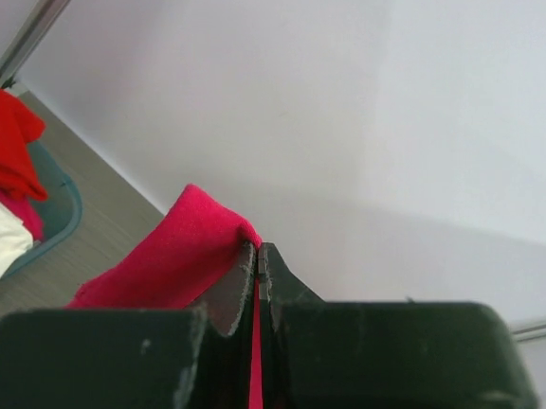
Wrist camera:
camera proximity pixel [13, 8] vs pixel [80, 27]: pixel [13, 8]
depth to pixel [335, 134] (centimeters): 68.9
pixel [458, 99] depth value (centimeters): 61.1
measured depth of pixel [34, 68] (centimeters): 70.7
nearest pick (pixel [172, 233], pixel [373, 293]): pixel [172, 233]
pixel [373, 293] → pixel [172, 233] length (centimeters): 87.0
